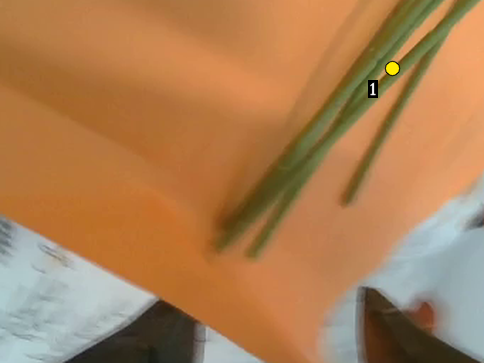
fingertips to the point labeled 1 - 5.7 inches
